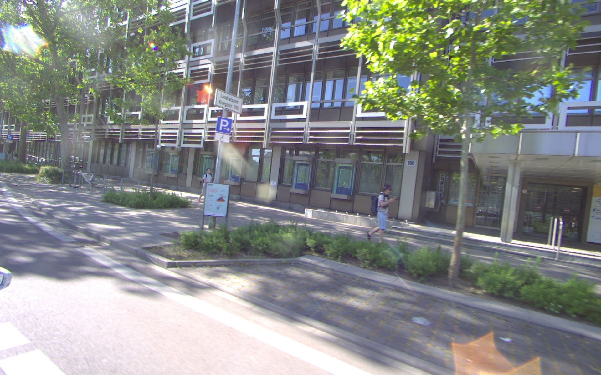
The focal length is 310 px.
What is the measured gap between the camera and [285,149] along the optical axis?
17597 millimetres

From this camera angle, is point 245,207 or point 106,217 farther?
point 245,207

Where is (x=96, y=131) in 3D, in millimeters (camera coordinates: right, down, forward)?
(-18179, -5522, 27310)

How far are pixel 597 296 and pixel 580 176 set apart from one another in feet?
34.4

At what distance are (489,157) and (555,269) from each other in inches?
144

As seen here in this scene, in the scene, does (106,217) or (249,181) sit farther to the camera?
(249,181)

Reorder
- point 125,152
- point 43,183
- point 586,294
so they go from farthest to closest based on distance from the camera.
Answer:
point 125,152
point 43,183
point 586,294

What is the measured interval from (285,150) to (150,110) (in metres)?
7.64

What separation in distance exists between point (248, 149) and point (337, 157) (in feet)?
20.5

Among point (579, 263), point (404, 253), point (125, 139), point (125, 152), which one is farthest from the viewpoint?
point (125, 152)

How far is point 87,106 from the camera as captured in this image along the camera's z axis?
110 ft

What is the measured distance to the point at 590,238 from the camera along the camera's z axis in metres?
12.6

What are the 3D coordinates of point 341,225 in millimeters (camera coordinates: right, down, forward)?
(1599, 1159, 12537)

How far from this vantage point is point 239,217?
12.0 m

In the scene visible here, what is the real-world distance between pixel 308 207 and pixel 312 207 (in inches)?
9.3

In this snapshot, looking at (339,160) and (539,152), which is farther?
(339,160)

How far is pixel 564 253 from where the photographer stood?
8.88 meters

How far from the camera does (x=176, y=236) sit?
7259 millimetres

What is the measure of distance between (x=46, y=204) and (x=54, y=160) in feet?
129

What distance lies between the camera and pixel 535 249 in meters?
9.24

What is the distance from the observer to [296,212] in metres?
16.7

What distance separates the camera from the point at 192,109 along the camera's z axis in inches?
805

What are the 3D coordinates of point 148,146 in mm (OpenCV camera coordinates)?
(-13225, -4146, 26706)
